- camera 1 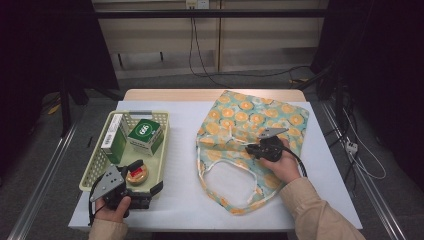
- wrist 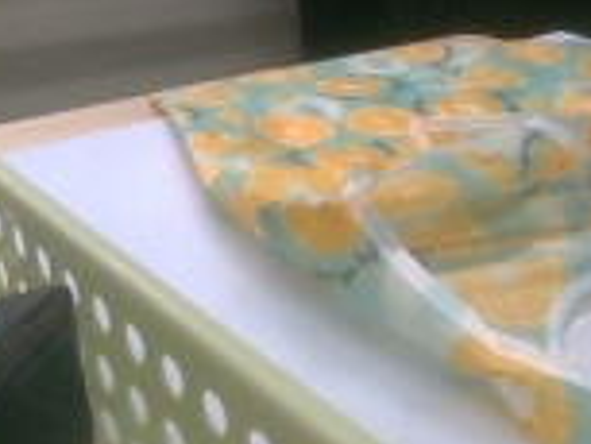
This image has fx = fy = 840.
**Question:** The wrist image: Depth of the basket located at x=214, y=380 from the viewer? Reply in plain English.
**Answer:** I'd say 15.8 cm.

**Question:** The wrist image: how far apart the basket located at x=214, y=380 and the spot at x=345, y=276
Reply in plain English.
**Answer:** Somewhere around 14.8 cm.

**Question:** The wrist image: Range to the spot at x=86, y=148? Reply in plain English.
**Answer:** Looks like 47.0 cm.

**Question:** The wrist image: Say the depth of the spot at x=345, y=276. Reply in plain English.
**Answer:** It's roughly 30.2 cm from the lens.

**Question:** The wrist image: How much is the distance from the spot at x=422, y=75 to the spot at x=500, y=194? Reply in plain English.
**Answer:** Close to 21.8 cm.

